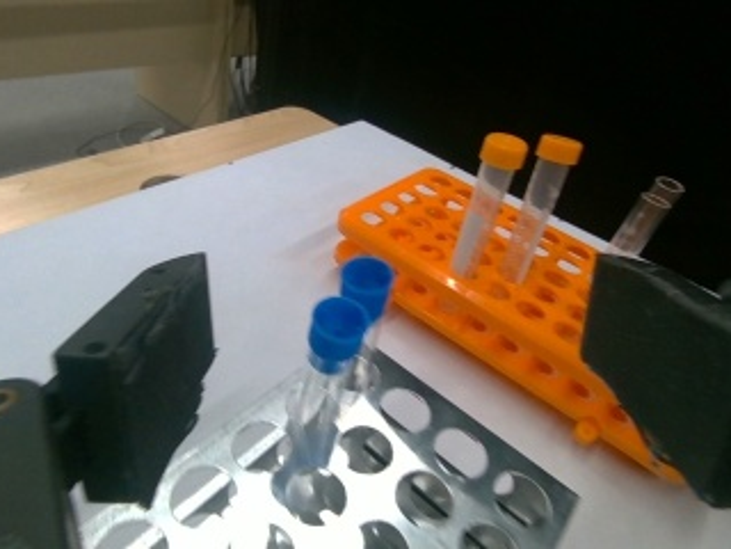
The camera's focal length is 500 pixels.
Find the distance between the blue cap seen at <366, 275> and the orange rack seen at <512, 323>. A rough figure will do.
15 centimeters.
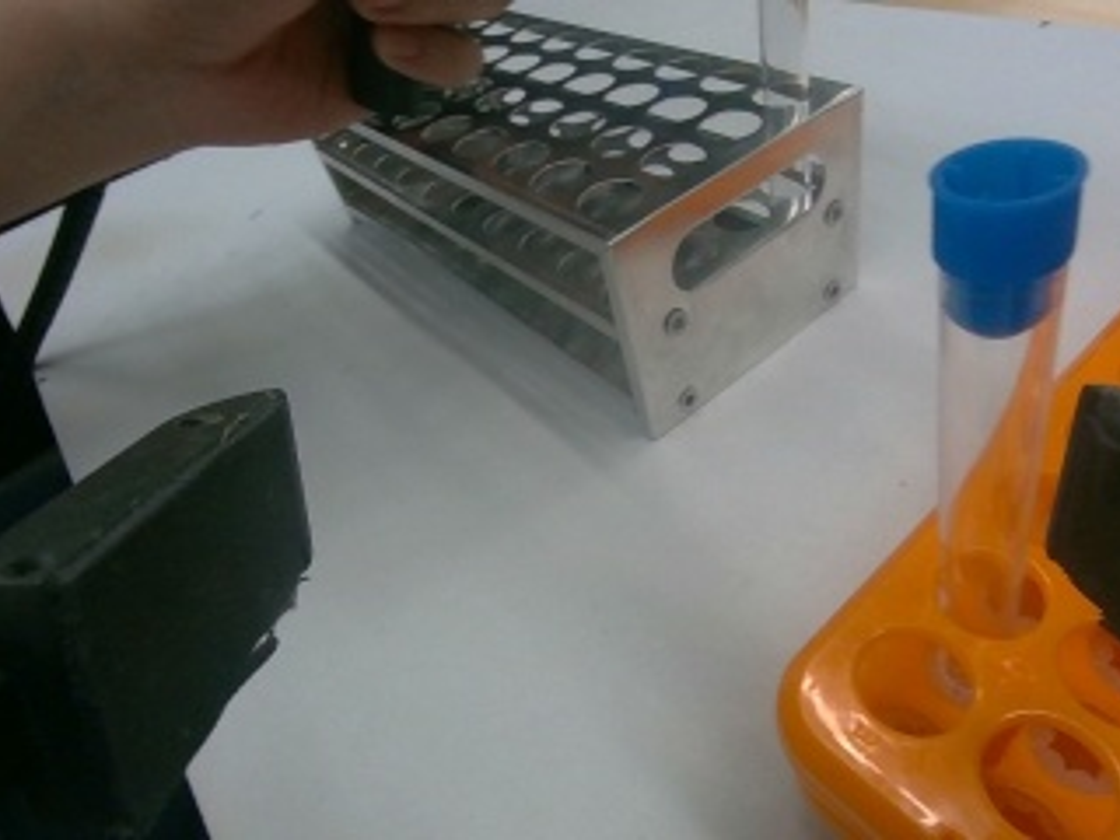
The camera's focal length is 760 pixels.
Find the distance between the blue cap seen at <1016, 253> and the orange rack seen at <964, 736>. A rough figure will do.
8 centimeters.
